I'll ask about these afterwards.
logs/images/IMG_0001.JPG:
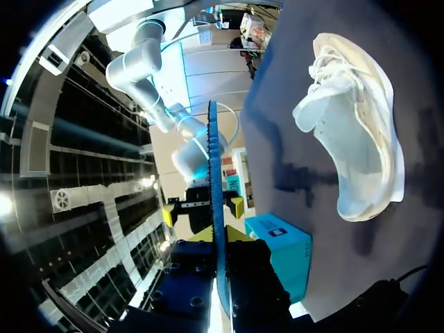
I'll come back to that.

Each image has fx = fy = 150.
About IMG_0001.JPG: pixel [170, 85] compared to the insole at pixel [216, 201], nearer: insole at pixel [216, 201]
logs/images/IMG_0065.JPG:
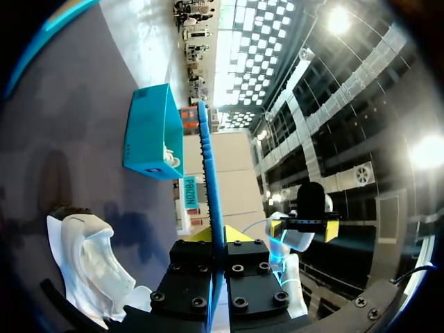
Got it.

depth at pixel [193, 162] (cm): 261
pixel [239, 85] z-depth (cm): 701
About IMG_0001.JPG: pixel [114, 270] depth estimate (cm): 357
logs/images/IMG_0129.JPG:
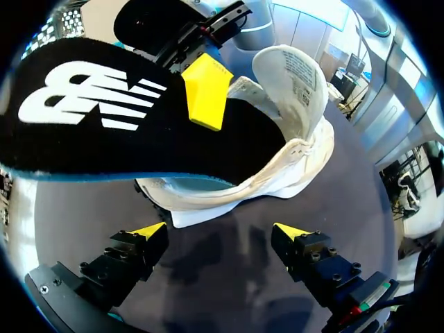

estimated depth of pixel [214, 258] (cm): 15
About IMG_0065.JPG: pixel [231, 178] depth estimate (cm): 253
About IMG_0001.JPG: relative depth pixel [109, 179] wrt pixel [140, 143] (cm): -195
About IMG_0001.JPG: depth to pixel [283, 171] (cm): 51
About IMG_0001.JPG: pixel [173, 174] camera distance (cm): 225
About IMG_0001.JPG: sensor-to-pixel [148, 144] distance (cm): 679
